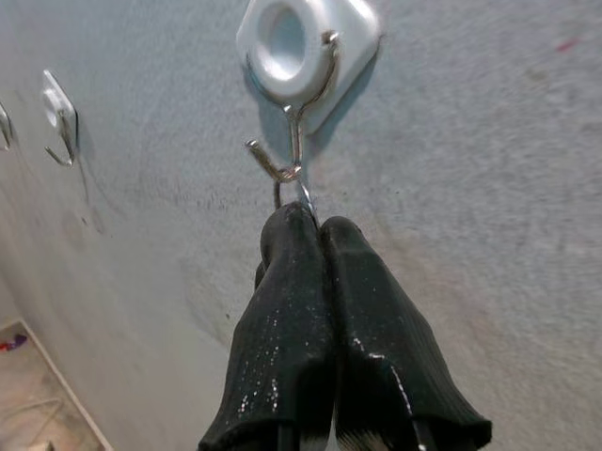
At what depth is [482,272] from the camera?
107mm

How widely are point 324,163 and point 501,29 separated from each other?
2.53 inches

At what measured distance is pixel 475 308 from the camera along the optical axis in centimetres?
11.3

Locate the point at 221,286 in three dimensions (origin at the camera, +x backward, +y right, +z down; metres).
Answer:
(-0.217, -0.045, 0.036)

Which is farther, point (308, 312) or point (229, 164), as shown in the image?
point (229, 164)

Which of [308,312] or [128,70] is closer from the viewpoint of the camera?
[308,312]

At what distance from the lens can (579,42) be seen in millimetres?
74

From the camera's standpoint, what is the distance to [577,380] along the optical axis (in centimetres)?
10.0

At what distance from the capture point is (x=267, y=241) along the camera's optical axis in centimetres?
10.0

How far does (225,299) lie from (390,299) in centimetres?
16.7

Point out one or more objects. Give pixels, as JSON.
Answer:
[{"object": "wire hook", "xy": [284, 175]}, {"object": "key ring", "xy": [303, 195]}]

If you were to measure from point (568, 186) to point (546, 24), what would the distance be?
0.112 ft

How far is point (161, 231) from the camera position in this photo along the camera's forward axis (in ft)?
0.807

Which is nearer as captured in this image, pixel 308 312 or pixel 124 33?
pixel 308 312

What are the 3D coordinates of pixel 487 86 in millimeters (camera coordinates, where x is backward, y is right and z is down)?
(-88, 43, -32)

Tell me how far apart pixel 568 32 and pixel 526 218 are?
0.134ft

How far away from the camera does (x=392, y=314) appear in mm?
64

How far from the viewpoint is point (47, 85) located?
0.918 feet
